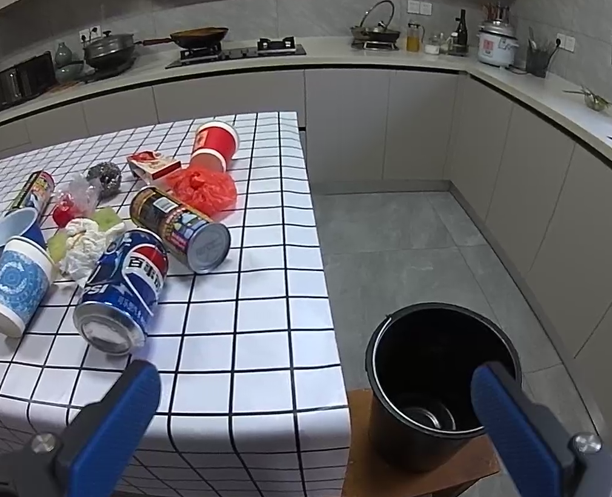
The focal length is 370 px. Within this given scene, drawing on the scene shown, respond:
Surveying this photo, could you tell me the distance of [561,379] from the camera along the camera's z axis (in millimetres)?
1121

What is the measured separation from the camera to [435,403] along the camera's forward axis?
2.168ft

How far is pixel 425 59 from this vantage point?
176.0 centimetres

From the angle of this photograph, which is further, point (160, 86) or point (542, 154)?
point (160, 86)

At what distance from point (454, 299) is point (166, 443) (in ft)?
4.783

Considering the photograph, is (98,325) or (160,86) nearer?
(98,325)

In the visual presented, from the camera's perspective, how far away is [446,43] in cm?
186.0

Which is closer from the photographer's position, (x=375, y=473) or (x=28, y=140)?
(x=375, y=473)

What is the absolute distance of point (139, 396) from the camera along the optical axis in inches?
3.86

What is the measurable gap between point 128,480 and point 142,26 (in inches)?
95.51

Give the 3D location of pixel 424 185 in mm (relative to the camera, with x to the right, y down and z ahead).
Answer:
(712, -384, 2141)

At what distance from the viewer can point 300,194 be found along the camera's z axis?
0.484 meters

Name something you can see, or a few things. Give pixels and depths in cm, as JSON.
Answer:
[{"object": "red cup", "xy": [215, 143], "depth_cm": 50.1}, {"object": "table", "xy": [250, 328], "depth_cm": 30.4}, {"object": "dark printed tin", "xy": [180, 229], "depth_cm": 33.9}, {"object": "crumpled orange plastic bag", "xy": [205, 190], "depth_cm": 42.5}, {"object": "blue Pepsi can", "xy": [122, 296], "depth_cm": 25.8}, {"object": "patterned paper cup", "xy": [14, 283], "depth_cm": 27.9}]

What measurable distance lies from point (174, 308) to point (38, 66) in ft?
7.793

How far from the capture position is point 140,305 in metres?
0.268

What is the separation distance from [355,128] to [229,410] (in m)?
1.840

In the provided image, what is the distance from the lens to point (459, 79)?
172.2cm

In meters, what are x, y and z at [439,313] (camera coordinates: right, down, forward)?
(0.218, 0.105, 0.577)
